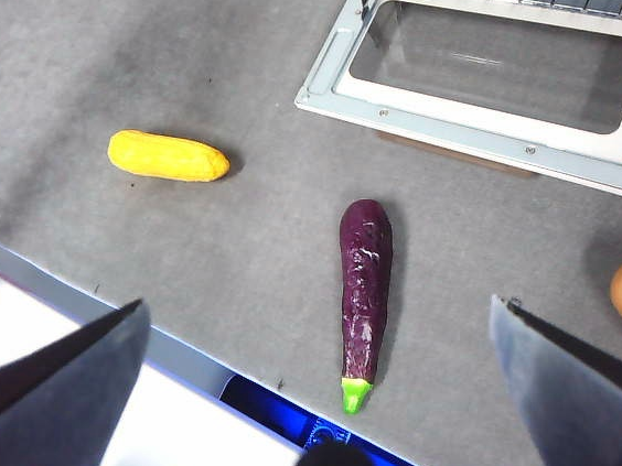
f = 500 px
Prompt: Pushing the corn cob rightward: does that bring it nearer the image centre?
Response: Yes.

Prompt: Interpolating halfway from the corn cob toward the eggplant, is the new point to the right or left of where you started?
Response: Right.

